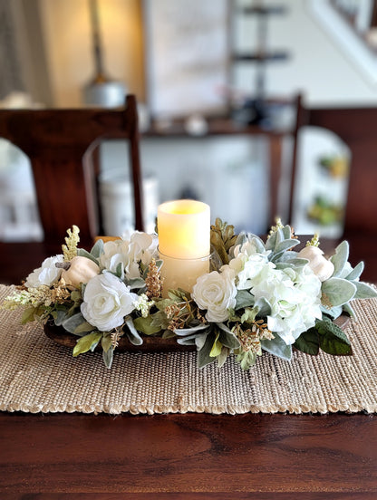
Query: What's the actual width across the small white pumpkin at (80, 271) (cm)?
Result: 5.4
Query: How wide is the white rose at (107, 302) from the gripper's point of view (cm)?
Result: 8.0
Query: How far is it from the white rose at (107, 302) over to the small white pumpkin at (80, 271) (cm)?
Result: 7.8
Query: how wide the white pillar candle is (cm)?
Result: 7.8
